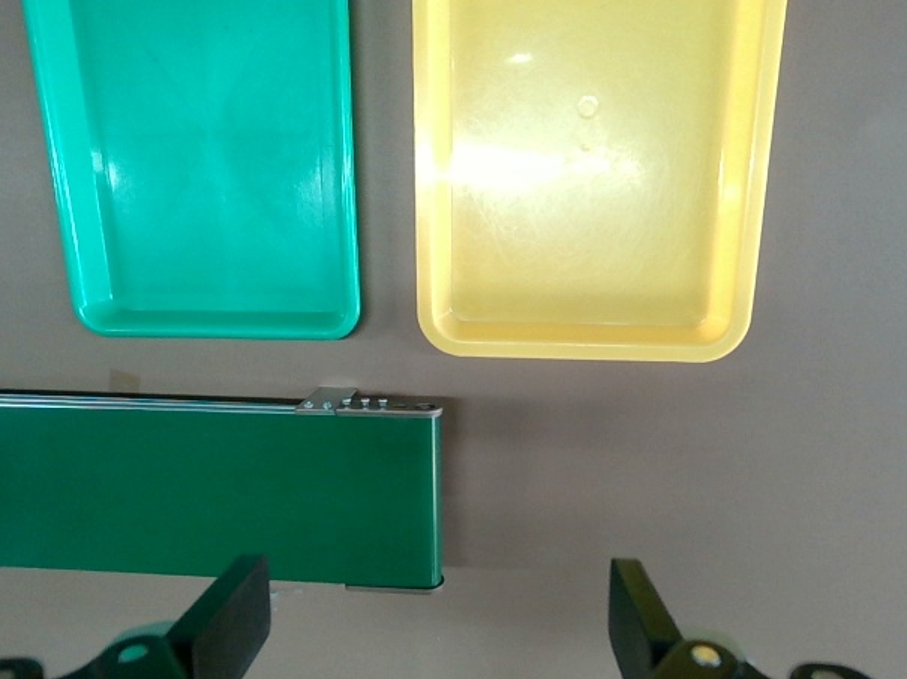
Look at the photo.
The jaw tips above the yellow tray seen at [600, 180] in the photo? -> No
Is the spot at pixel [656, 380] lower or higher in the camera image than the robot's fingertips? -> Higher
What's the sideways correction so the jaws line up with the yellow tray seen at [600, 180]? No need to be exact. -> 11 cm to the right
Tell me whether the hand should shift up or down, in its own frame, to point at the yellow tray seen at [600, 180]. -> Up
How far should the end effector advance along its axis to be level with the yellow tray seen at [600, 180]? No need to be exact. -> Around 32 cm
